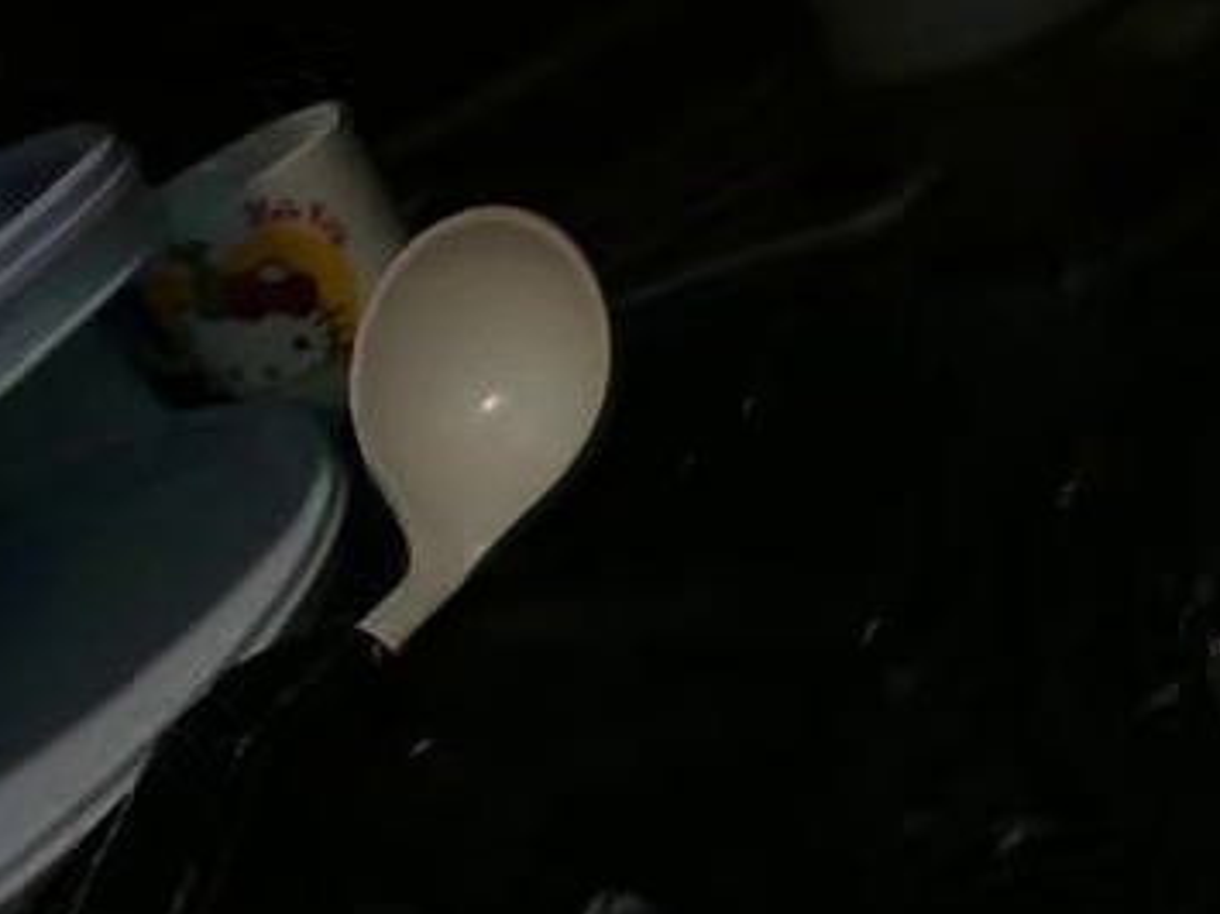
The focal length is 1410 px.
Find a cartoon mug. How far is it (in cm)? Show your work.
Position in the image: (276, 266)
Edges: (170, 333), (392, 216)
Size in the image = sqrt((392 - 170)**2 + (333 - 216)**2) = 251 px
Physical size ~ 7.6 cm
Depth = focal length * physical size / size in the image = 1410 * 7.6 / 251 = 42.7 cm
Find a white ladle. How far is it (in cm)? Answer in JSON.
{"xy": [472, 372], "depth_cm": 34.1}
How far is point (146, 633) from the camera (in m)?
0.35
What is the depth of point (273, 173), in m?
0.41
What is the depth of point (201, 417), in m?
0.45
